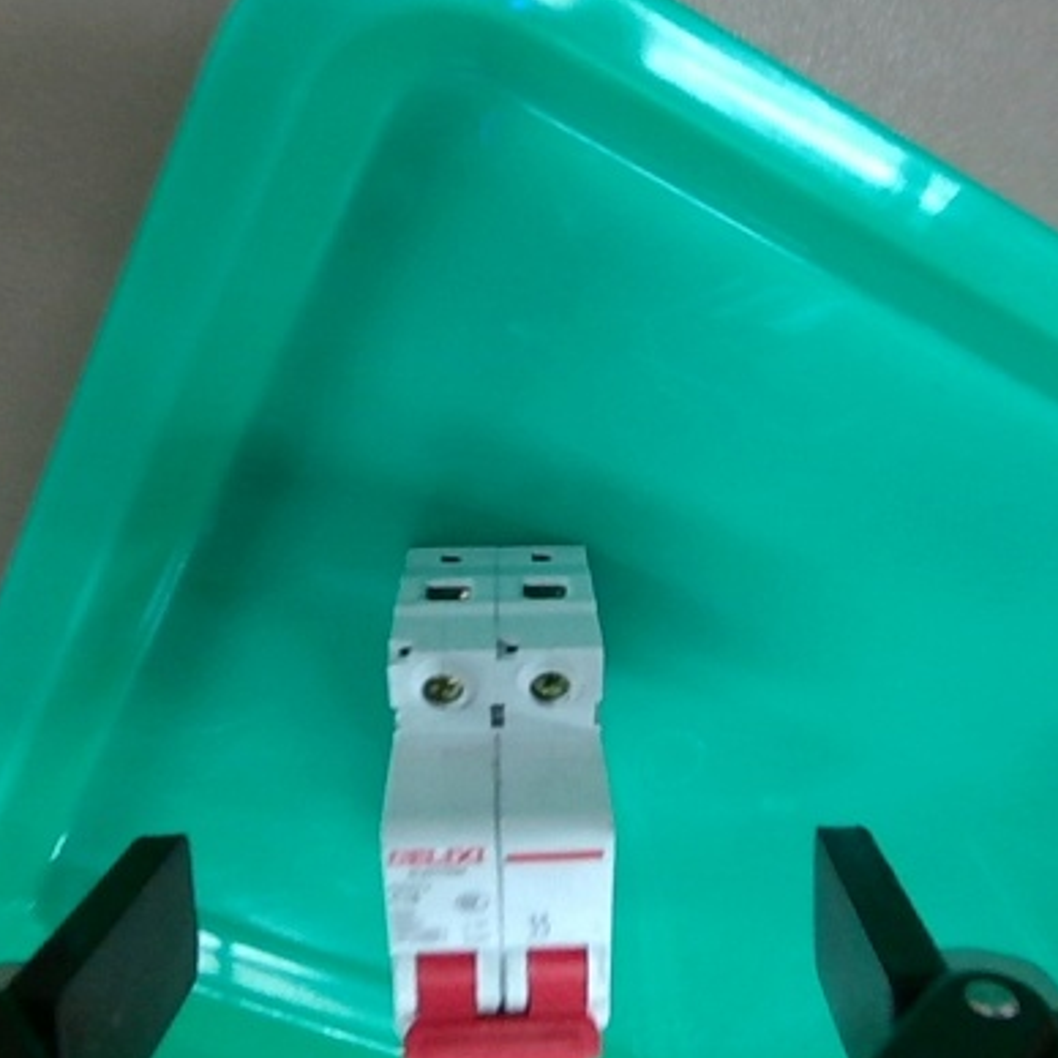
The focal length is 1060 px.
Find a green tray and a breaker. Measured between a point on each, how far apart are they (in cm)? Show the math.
Green tray: pixel (1004, 489), depth: about 21.2 cm
Breaker: pixel (497, 803), depth: about 16.1 cm
Difference across the image: about 10.9 cm
Depth difference = 21.2 - 16.1 = 5.1 cm
Total distance = sqrt(difference across the image^2 + depth difference^2) = sqrt(10.9^2 + 5.1^2) = 12.0 cm
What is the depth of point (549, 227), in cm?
18.7
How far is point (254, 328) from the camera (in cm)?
18.3
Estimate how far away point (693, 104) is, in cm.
16.0
